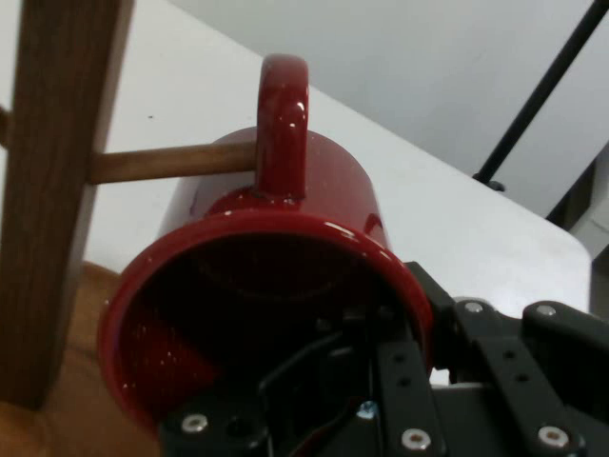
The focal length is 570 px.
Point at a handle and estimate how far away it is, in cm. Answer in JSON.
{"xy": [284, 75], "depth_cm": 13.9}
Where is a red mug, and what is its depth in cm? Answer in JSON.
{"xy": [265, 254], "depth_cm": 22.3}
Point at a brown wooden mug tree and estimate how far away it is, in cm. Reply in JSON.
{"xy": [53, 133], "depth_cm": 15.6}
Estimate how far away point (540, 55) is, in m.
0.85
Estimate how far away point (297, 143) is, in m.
0.14
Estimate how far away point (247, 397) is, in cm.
11.9
